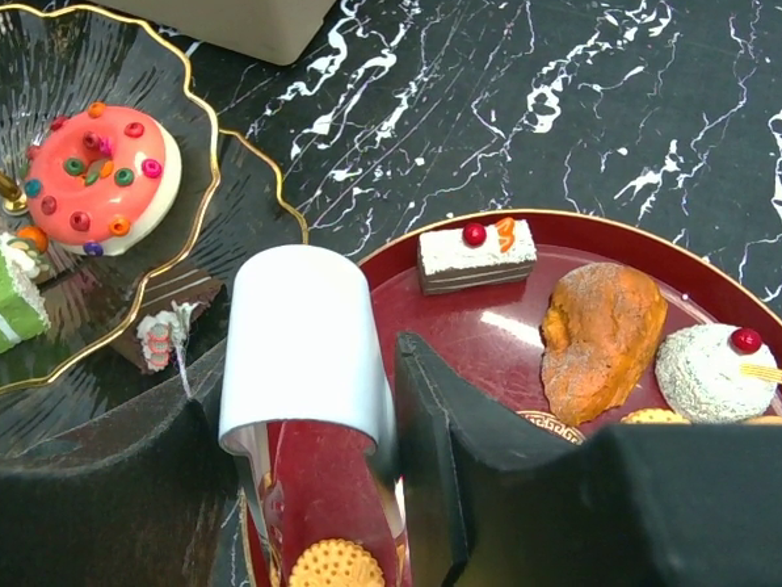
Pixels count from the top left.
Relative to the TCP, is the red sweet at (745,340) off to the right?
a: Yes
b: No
a: Yes
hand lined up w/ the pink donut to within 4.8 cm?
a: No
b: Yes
a: No
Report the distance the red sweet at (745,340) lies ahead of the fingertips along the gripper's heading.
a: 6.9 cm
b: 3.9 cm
a: 6.9 cm
